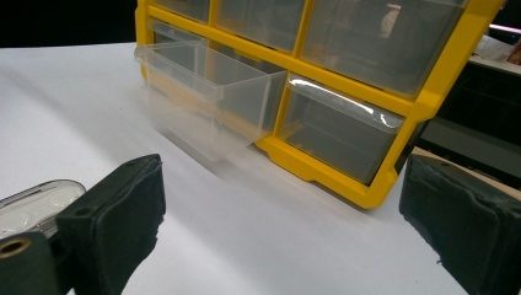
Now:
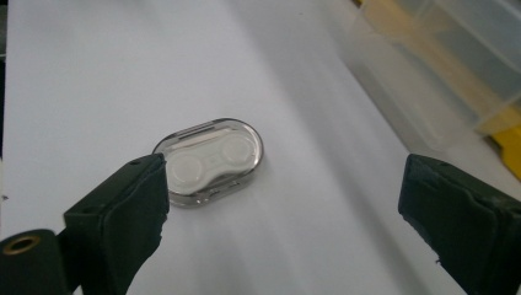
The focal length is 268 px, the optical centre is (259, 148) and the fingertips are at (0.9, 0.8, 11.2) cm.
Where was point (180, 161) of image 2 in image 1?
[7, 217]
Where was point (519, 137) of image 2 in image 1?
[268, 142]
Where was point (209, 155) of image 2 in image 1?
[36, 208]
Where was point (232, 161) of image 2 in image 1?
[60, 206]
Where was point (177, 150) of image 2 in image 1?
[4, 211]
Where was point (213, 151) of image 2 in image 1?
[40, 204]
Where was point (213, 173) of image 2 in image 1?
[40, 217]
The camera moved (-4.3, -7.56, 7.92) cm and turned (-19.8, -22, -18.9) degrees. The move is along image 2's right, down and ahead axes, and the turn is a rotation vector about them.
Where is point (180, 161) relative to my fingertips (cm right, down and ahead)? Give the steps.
Same point in image 1: (7, 217)
Lens distortion: small
With the camera's turn undone = (7, 217) rotated by (19.8, 22, 18.9) degrees = (159, 66)
Disparity in y = 66 - 161 = -95 px
Pixels from centre = 66 - 148 = -82 px
Depth = (focal length * move down - pixels from centre * move ahead) / disparity = (268 * (-7.56) - (-82) * 7.92) / (-95) = (-2026.08 - (-649.44)) / (-95) = -1376.64 / (-95) = 14.5 cm
Right of the camera = (x - centre x) * depth / focal length = (180 - 259) * 14.5 / 268 = -4.3 cm
Down from the camera = (y - centre y) * depth / focal length = (161 - 148) * 14.5 / 268 = 0.7 cm
Offset = (right, down, depth) - fingertips = (-4.3, 0.7, 14.5) - (0.9, 0.8, 11.2) = (-5.2, -0.1, 3.3) cm
Would closing now pinch that exact spot? no
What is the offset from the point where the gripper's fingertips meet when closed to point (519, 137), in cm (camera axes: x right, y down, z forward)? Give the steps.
Same point in image 1: (268, 142)
Lens distortion: small
With the camera's turn undone = (268, 142) rotated by (19.8, 22, 18.9) degrees = (401, 63)
Disparity in x = 401 - 519 = -118 px
Pixels from centre = 401 - 259 = 142 px
Depth = (focal length * move right - pixels from centre * move ahead) / disparity = (268 * (-4.3) - 142 * 7.92) / (-118) = (-1152.4 - 1124.64) / (-118) = -2277.04 / (-118) = 19.3 cm
Right of the camera: about 18.9 cm
Down from the camera: about -0.8 cm
Offset = (right, down, depth) - fingertips = (18.9, -0.8, 19.3) - (0.9, 0.8, 11.2) = (18.0, -1.6, 8.1) cm
Would closing now pinch that exact spot? no
